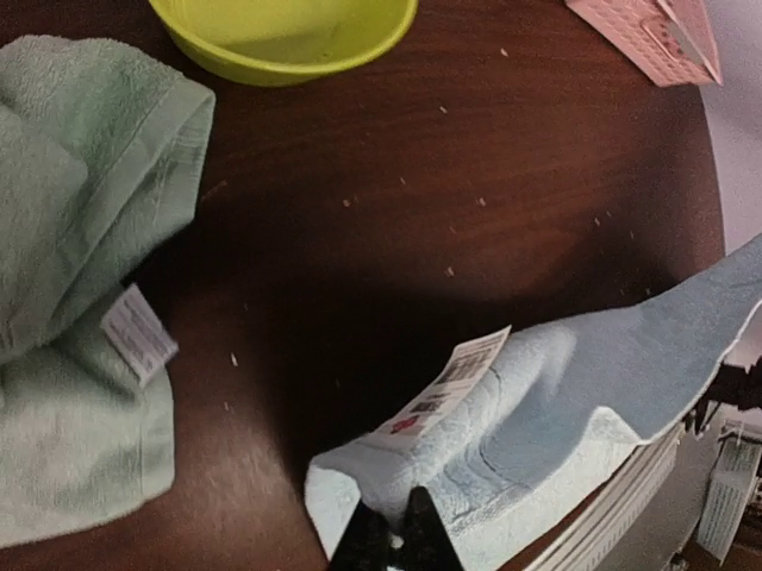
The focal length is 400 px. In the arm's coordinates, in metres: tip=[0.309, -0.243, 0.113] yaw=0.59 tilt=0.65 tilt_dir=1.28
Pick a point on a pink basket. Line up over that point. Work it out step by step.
Pink basket: at (664, 36)
Going straight down, the gripper lands at: (287, 405)
Offset right in the image ≈ 0.299 m
Offset up in the image ≈ 0.287 m
Image right, in the arm's axes = (cos(yaw), sin(yaw)) = (cos(0.59), sin(0.59)) = (0.831, 0.556)
Image up, in the arm's axes = (-sin(yaw), cos(yaw)) = (-0.556, 0.831)
Move = offset right × image right + offset up × image up = 0.299 × (0.831, 0.556) + 0.287 × (-0.556, 0.831) = (0.089, 0.405) m
New position = tip + move = (0.309, -0.243) + (0.089, 0.405) = (0.398, 0.162) m
Length of the move = √(0.089² + 0.405²) = 0.415 m
Lined up before the move (within 0.02 m)? 0.415 ≥ 0.02, so no
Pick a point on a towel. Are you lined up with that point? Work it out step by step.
Towel: at (104, 127)
Going straight down, the gripper lands at: (287, 405)
Offset right in the image ≈ -0.081 m
Offset up in the image ≈ 0.116 m
Image right, in the arm's axes = (cos(yaw), sin(yaw)) = (cos(0.59), sin(0.59)) = (0.831, 0.556)
Image up, in the arm's axes = (-sin(yaw), cos(yaw)) = (-0.556, 0.831)
Move = offset right × image right + offset up × image up = -0.081 × (0.831, 0.556) + 0.116 × (-0.556, 0.831) = (-0.132, 0.051) m
New position = tip + move = (0.309, -0.243) + (-0.132, 0.051) = (0.177, -0.192) m
Length of the move = √((-0.132)² + 0.051²) = 0.142 m
Lined up (within 0.02 m)? 0.142 ≥ 0.02, so no
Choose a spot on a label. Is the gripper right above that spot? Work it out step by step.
Label: at (131, 324)
Going straight down, the gripper lands at: (287, 405)
Offset right in the image ≈ -0.067 m
Offset up in the image ≈ 0.042 m
Image right, in the arm's axes = (cos(yaw), sin(yaw)) = (cos(0.59), sin(0.59)) = (0.831, 0.556)
Image up, in the arm's axes = (-sin(yaw), cos(yaw)) = (-0.556, 0.831)
Move = offset right × image right + offset up × image up = -0.067 × (0.831, 0.556) + 0.042 × (-0.556, 0.831) = (-0.079, -0.002) m
New position = tip + move = (0.309, -0.243) + (-0.079, -0.002) = (0.230, -0.245) m
Length of the move = √((-0.079)² + (-0.002)²) = 0.079 m
Lined up (within 0.02 m)? 0.079 ≥ 0.02, so no
